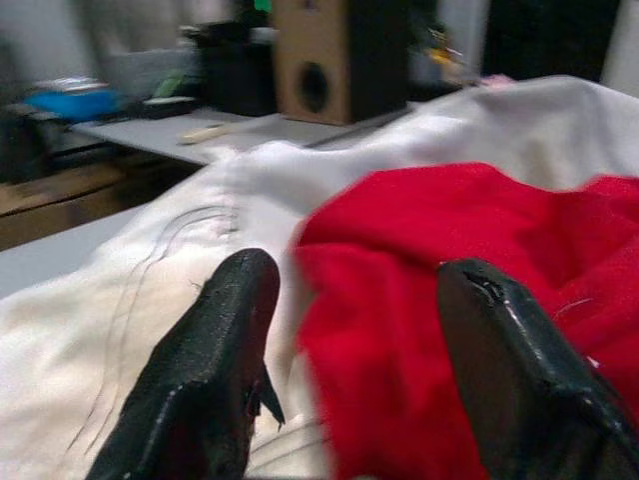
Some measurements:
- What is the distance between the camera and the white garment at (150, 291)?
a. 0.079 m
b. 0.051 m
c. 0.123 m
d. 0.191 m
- d.
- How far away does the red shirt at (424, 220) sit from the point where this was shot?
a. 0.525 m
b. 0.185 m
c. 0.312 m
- b.
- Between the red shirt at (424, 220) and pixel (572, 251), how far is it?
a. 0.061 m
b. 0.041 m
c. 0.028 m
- a.
